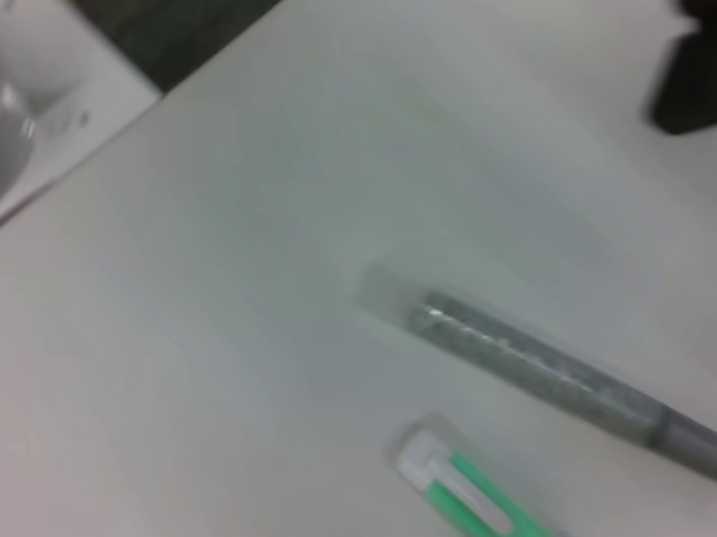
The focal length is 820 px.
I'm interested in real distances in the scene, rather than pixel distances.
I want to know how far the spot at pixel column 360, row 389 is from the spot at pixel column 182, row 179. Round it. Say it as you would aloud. nine centimetres
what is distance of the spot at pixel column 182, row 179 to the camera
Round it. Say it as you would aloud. twenty-six centimetres
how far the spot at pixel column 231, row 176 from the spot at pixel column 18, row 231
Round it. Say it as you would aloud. six centimetres
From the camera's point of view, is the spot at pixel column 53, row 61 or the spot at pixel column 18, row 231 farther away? the spot at pixel column 53, row 61
